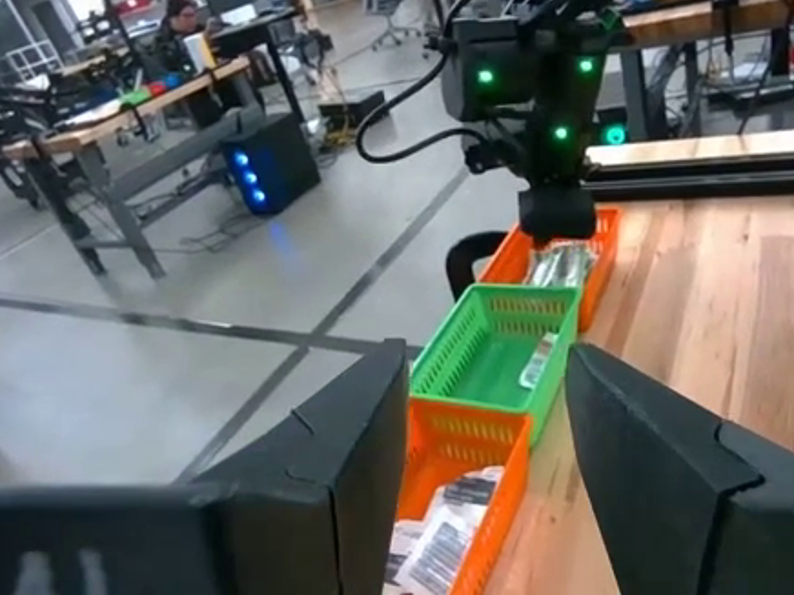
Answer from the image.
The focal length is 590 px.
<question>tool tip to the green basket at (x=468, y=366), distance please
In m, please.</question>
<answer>roughly 0.441 m</answer>
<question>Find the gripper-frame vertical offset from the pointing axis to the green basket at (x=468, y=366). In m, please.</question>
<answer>down 0.212 m</answer>
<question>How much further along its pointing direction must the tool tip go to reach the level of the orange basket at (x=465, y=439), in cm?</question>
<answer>roughly 28.2 cm</answer>
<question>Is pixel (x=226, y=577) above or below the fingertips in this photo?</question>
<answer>below</answer>
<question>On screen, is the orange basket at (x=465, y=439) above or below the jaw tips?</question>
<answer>below</answer>
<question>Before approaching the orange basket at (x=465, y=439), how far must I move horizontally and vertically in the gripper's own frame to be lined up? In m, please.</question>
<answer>right 0.003 m, then down 0.217 m</answer>
